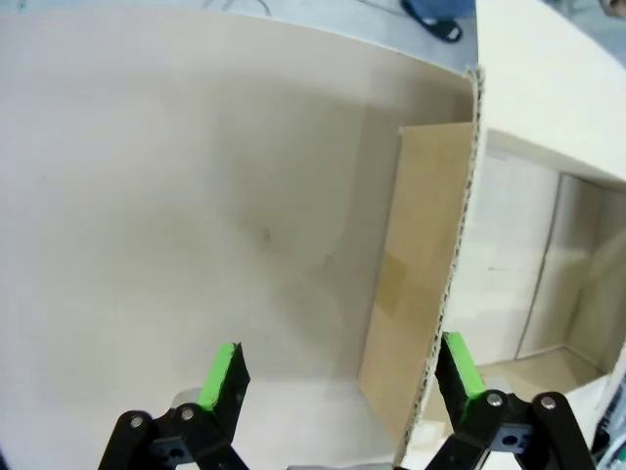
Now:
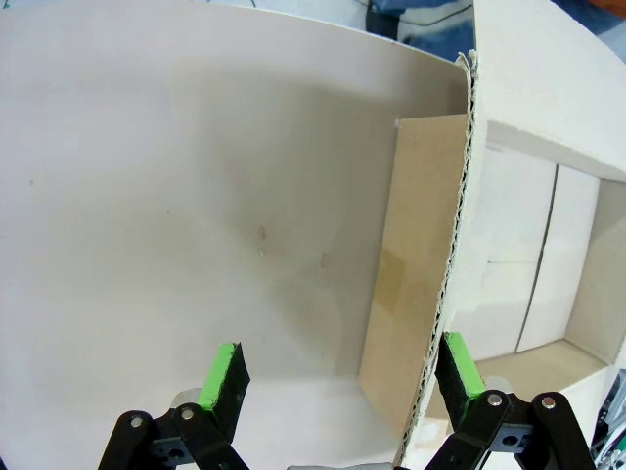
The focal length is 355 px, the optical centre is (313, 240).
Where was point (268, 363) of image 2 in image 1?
[269, 363]
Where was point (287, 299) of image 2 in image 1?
[289, 300]
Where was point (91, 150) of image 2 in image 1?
[102, 150]
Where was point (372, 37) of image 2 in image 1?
[378, 47]
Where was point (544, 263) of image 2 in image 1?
[546, 272]
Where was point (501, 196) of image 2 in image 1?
[503, 204]
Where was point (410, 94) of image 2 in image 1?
[414, 102]
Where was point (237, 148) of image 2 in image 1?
[244, 152]
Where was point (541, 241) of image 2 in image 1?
[543, 250]
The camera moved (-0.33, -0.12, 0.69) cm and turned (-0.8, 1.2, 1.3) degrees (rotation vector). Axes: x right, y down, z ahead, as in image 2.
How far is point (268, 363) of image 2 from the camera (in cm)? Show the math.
Match in image 1: (269, 363)
Lens distortion: small
Without the rotation = (269, 363) rotated by (0.8, -1.2, -1.3) degrees = (264, 359)
Disparity in x = 264 − 268 = -4 px, too small to triangulate
Estimated depth ≈ 30.2 cm
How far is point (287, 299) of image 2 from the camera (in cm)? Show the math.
Match in image 1: (289, 300)
Lens distortion: small
Without the rotation = (289, 300) rotated by (0.8, -1.2, -1.3) degrees = (283, 296)
Disparity in x = 283 − 287 = -4 px, too small to triangulate
Estimated depth ≈ 29.1 cm
